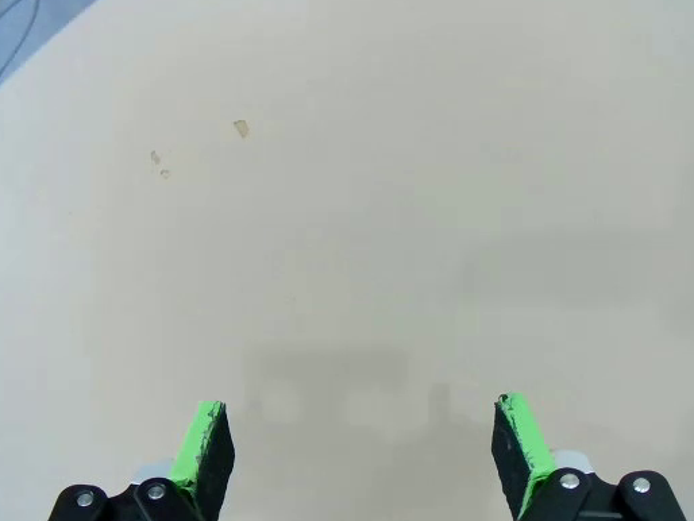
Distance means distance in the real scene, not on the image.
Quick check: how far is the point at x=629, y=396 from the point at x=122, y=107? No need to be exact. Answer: About 0.37 m.
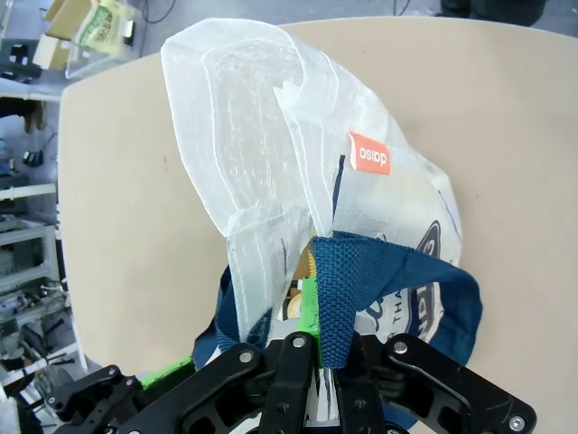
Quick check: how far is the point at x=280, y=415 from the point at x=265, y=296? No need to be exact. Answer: About 0.07 m.
